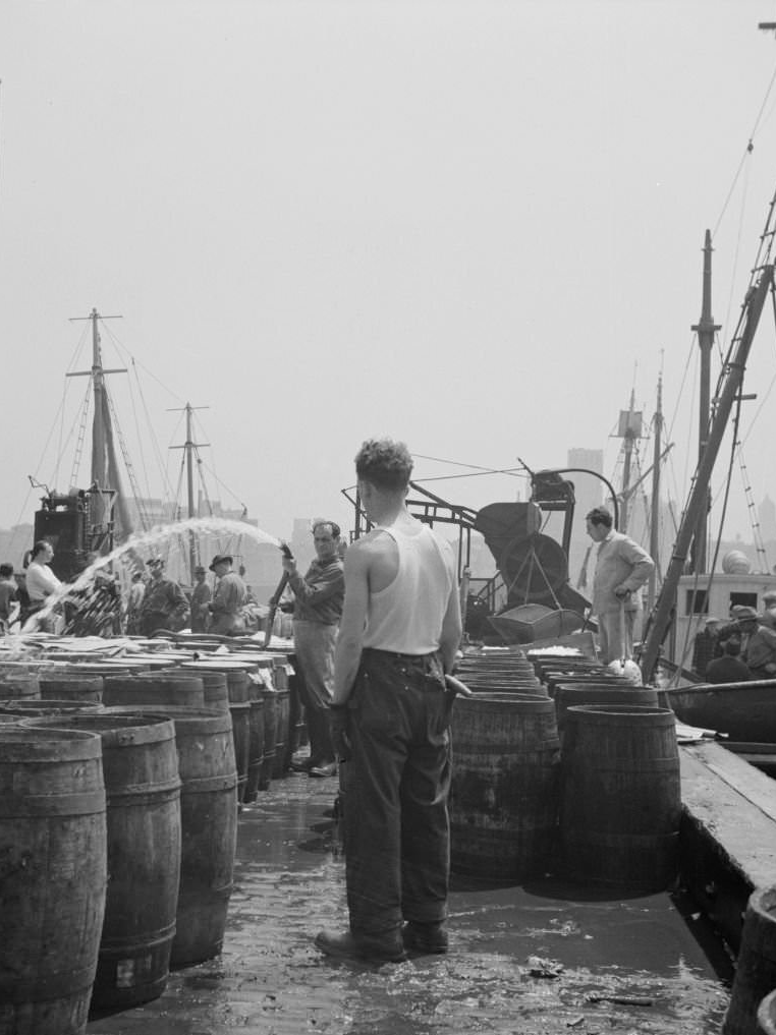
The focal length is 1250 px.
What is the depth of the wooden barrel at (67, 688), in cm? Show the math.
Edges: (39, 685), (103, 690)
Real size ≈ 32.3 cm
Size in pixels = sqrt((103 - 39)^2 + (690 - 685)^2) = 64 px
Depth = focal length * real size / size in pixels = 1250 * 32.3 / 64 = 630.9 cm
